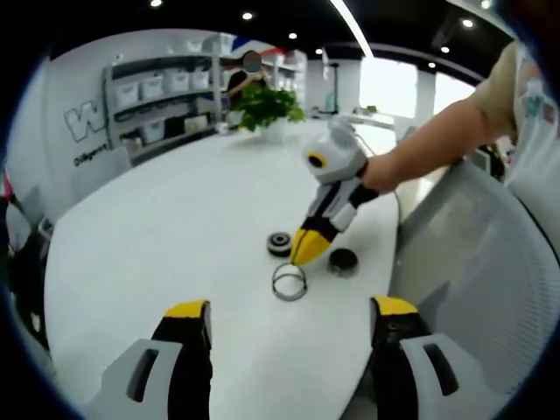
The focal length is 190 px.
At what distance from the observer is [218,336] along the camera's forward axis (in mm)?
172

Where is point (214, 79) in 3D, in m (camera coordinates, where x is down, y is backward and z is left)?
(-1.737, -1.775, 0.914)

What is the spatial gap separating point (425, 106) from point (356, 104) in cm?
188.5

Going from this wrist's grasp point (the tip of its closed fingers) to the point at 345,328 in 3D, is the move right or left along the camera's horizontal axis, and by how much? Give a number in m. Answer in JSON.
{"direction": "right", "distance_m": 0.064}

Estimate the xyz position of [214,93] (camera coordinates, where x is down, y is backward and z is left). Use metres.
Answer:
(-1.586, -1.905, 0.930)

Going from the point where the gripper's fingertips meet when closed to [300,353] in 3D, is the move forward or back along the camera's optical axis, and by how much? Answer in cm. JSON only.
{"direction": "forward", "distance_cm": 4.4}

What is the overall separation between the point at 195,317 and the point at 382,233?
1.070 ft

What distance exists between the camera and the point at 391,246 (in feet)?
0.938

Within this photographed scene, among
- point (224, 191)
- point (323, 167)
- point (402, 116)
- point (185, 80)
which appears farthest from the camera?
point (402, 116)

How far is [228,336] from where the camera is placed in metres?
0.174

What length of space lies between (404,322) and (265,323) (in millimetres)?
164

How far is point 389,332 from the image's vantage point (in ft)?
0.213

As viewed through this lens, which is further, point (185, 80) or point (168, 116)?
point (168, 116)

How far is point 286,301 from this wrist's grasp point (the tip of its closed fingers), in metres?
0.111

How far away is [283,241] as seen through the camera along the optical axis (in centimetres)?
27.9

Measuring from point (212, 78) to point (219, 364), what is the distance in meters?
2.838

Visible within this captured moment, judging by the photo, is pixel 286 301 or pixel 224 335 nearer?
pixel 224 335

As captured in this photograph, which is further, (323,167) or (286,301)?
(323,167)

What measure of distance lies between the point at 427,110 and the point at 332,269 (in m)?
5.213

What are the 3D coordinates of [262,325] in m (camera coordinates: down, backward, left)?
(0.127, -0.189, 0.028)

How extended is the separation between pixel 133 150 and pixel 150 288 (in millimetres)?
2076

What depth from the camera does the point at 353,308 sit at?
20.2cm

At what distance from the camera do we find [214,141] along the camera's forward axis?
1016mm

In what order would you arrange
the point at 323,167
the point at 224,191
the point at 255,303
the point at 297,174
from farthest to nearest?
the point at 297,174, the point at 224,191, the point at 323,167, the point at 255,303

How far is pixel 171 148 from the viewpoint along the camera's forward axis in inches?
83.01

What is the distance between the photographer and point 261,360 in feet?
0.499

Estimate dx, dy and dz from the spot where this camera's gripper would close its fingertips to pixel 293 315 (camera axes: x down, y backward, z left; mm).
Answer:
(60, -84, -5)
